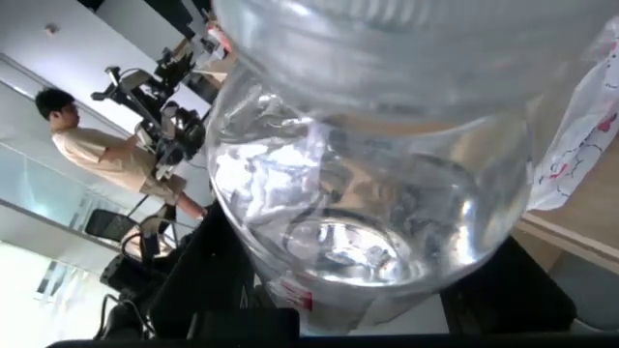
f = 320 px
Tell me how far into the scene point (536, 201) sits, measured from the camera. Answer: around 0.467m
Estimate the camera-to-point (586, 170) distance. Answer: around 0.477m
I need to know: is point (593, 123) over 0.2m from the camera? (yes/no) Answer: yes
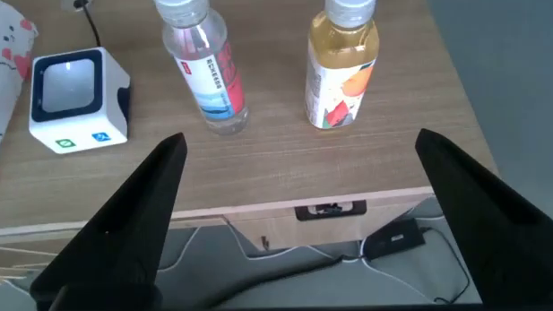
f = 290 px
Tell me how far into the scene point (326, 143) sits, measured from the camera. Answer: around 0.379m
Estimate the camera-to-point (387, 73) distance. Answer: around 0.417m
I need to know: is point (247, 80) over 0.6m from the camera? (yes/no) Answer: no
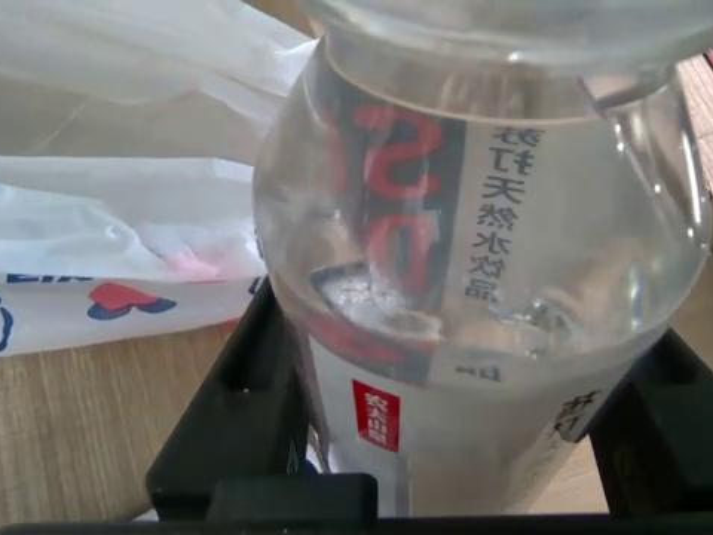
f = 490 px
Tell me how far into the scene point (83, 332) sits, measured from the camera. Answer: around 0.185m
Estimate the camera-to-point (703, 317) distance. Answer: around 0.217m
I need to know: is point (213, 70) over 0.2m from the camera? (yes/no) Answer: yes
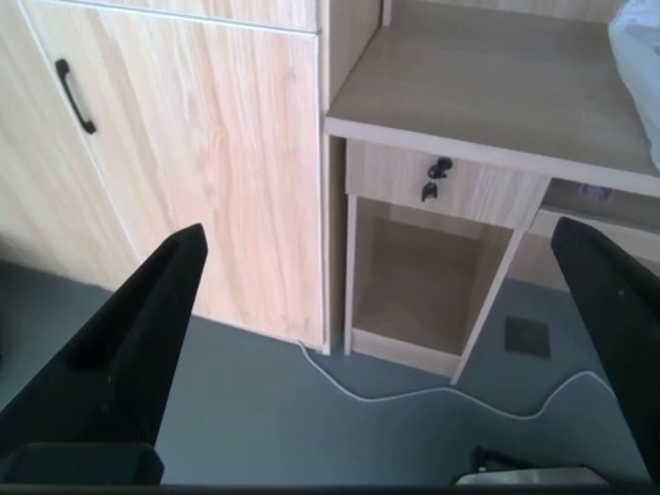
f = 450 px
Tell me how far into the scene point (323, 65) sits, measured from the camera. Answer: around 0.557m
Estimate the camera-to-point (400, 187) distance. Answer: around 0.651m
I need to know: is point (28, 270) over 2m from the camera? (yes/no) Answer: no
